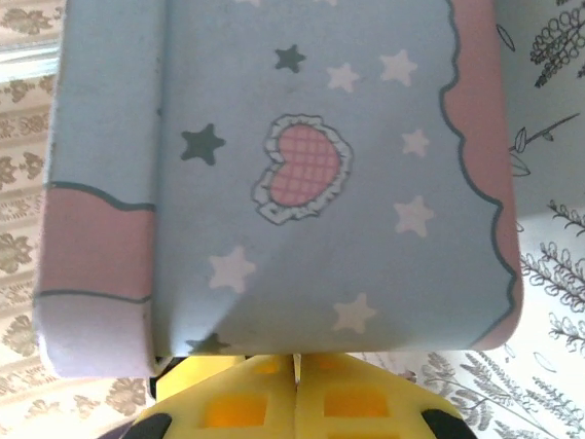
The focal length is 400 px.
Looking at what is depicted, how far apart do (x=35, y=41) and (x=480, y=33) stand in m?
0.77

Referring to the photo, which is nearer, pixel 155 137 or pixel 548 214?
pixel 155 137

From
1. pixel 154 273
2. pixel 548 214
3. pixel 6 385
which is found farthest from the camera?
pixel 6 385

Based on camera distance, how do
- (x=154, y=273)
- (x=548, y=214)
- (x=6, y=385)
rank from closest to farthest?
(x=154, y=273) → (x=548, y=214) → (x=6, y=385)

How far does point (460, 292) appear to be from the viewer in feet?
0.22

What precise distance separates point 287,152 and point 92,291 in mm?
38

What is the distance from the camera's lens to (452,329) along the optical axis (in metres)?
0.07

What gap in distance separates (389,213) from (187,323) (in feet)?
0.12

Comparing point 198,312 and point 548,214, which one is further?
point 548,214

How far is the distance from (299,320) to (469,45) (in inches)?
2.28

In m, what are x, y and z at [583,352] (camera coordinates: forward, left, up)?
(0.093, -0.067, -0.031)

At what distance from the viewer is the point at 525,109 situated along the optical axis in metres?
0.09

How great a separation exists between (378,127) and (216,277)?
3.8 cm

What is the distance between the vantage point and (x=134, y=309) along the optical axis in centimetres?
6.2

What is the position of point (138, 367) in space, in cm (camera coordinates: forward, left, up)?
(6.7, 2.6, -2.5)

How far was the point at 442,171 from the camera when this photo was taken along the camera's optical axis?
6.9 centimetres

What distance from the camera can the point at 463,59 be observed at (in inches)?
2.84

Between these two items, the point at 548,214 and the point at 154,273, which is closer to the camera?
the point at 154,273

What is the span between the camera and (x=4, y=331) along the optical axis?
671 mm

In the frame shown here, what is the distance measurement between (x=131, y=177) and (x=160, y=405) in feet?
0.12

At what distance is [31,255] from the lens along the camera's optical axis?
2.262 feet

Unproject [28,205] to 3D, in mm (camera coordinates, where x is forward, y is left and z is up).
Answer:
(697, 466, 25)

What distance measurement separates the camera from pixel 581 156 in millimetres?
80
